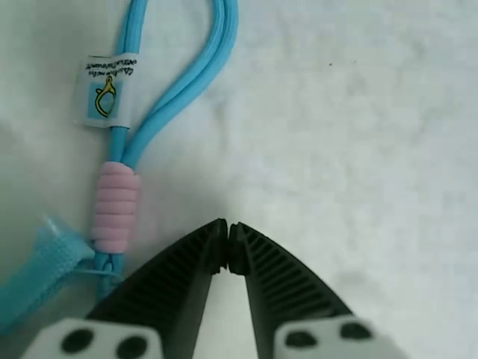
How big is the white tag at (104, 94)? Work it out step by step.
Real size: about 3.5 cm
Opposite edges: (102, 127), (107, 58)
Apparent size = sqrt((107 - 102)^2 + (127 - 58)^2) = 69 px
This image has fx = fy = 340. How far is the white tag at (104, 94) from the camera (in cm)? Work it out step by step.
Distance from the camera = focal length * real size / apparent size = 340 * 3.5 / 69 = 17.2 cm
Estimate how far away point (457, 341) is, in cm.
15.6
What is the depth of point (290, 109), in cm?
16.7
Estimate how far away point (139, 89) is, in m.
0.167
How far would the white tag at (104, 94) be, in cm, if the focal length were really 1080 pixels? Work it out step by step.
Distance from the camera = focal length * real size / apparent size = 1080 * 3.5 / 69 = 54.8 cm
